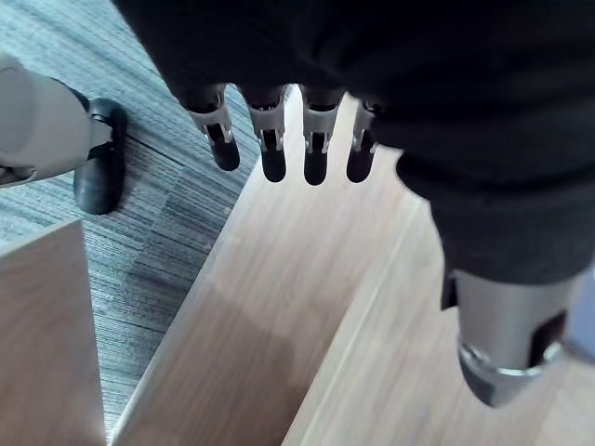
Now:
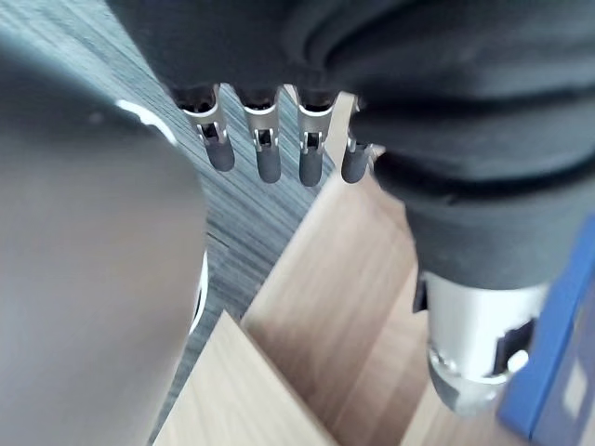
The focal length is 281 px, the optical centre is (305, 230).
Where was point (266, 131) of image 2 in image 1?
on the gripper
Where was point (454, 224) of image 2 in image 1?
on the gripper
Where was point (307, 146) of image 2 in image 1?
on the gripper
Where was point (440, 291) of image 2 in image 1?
on the gripper
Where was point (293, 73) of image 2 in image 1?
on the gripper
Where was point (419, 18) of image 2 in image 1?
on the gripper
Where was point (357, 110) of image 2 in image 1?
on the gripper
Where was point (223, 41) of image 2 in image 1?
on the gripper
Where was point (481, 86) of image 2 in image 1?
on the gripper
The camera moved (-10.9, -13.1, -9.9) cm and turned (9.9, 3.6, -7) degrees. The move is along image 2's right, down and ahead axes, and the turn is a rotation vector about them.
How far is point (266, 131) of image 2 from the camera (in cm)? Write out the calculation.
In image 1: it moves with the camera, so can't triangulate
Depth by eye ≈ 14.8 cm
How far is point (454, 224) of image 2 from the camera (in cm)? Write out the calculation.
In image 1: it moves with the camera, so can't triangulate
Depth by eye ≈ 5.6 cm
